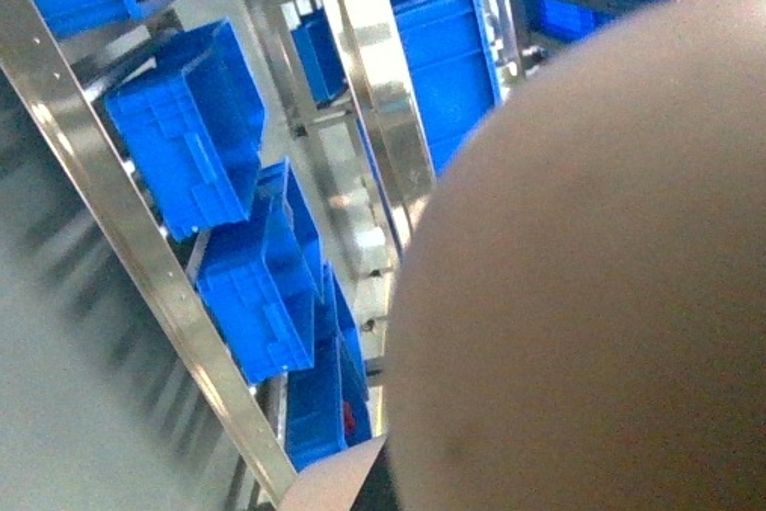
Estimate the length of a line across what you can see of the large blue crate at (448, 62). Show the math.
Physical size ≈ 13.6 cm
Edge pixels: (411, 72), (490, 52)
Apparent size = √((490 - 411)² + (72 - 52)²) = 81 px
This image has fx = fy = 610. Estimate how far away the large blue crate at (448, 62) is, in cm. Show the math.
Depth = focal length · physical size / apparent size = 610 · 13.6 / 81 = 102.4 cm
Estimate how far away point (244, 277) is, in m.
1.335
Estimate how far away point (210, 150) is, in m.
1.200
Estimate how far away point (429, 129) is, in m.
1.081
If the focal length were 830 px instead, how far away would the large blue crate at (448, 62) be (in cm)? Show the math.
Depth = focal length · physical size / apparent size = 830 · 13.6 / 81 = 139.4 cm
